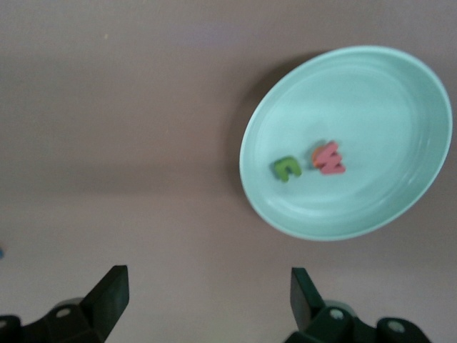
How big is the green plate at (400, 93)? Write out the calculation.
Real span ≈ 19.7 cm
Edge pixels: (252, 206), (439, 80)
Span in the image = √((439 - 252)² + (206 - 80)²) = 225 px
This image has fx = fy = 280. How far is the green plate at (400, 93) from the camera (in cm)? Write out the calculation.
Depth = focal length × real span / span in the image = 280 × 19.7 / 225 = 24.5 cm
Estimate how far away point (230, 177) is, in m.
0.299
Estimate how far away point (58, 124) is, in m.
0.269
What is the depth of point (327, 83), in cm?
24.6
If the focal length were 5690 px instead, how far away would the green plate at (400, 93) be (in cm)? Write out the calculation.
Depth = focal length × real span / span in the image = 5690 × 19.7 / 225 = 498.2 cm
